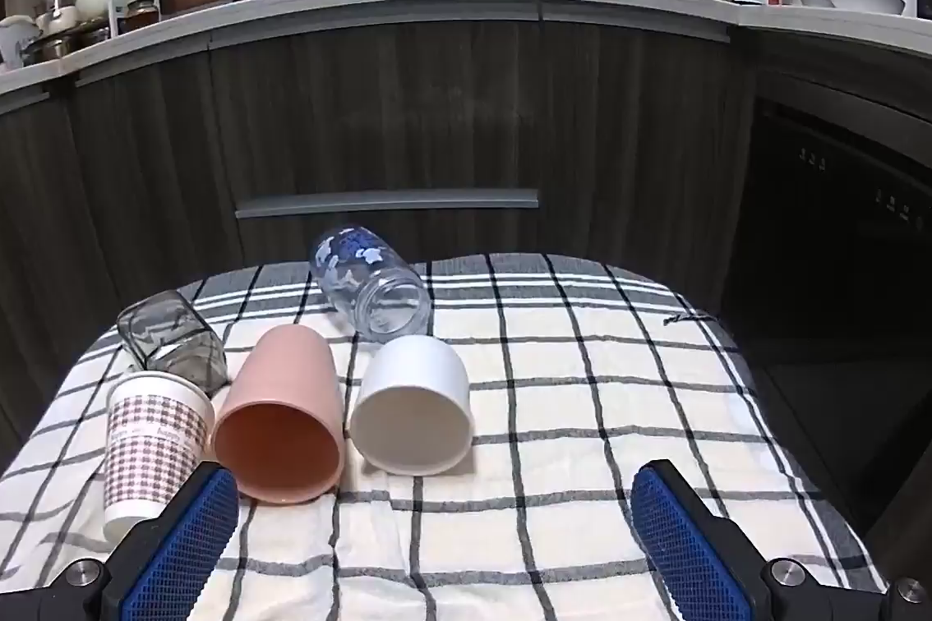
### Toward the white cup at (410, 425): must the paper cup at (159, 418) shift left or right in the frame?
right

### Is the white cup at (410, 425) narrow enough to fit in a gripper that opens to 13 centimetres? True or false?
true

